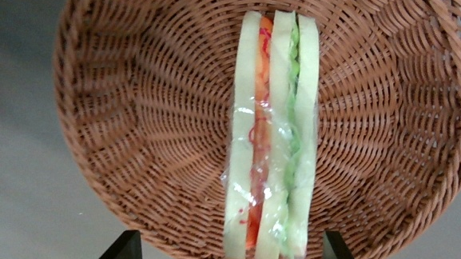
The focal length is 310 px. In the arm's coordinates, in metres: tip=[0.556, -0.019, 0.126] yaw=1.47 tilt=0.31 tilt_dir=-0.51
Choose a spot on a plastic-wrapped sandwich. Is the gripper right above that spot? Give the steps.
Plastic-wrapped sandwich: pixel (274, 140)
Spot straight below the gripper: (241, 209)
Gap right in the picture ≈ 0.016 m
Gap up in the picture ≈ 0.036 m
Picture right, in the arm's axes = (cos(yaw), sin(yaw)) = (cos(1.47), sin(1.47)) = (0.101, 0.995)
Picture up, in the arm's axes = (-sin(yaw), cos(yaw)) = (-0.995, 0.101)
Move = gap right * picture right + gap up * picture up = 0.016 * (0.101, 0.995) + 0.036 * (-0.995, 0.101) = (-0.034, 0.020) m
Target = tip + move = (0.556, -0.019) + (-0.034, 0.020) = (0.522, 0.001) m
Length of the move = sqrt((-0.034)^2 + 0.020^2) = 0.039 m
Lined up (within 0.02 m)? 0.039 >= 0.02, so no
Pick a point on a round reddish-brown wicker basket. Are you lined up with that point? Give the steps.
Round reddish-brown wicker basket: pixel (155, 8)
Spot straight below the gripper: (241, 209)
Gap right in the picture ≈ -0.075 m
Gap up in the picture ≈ 0.104 m
Picture right, in the arm's axes = (cos(yaw), sin(yaw)) = (cos(1.47), sin(1.47)) = (0.101, 0.995)
Picture up, in the arm's axes = (-sin(yaw), cos(yaw)) = (-0.995, 0.101)
Move = gap right * picture right + gap up * picture up = -0.075 * (0.101, 0.995) + 0.104 * (-0.995, 0.101) = (-0.111, -0.064) m
Target = tip + move = (0.556, -0.019) + (-0.111, -0.064) = (0.445, -0.083) m
Length of the move = sqrt((-0.111)^2 + (-0.064)^2) = 0.128 m
Lined up (within 0.02 m)? 0.128 >= 0.02, so no
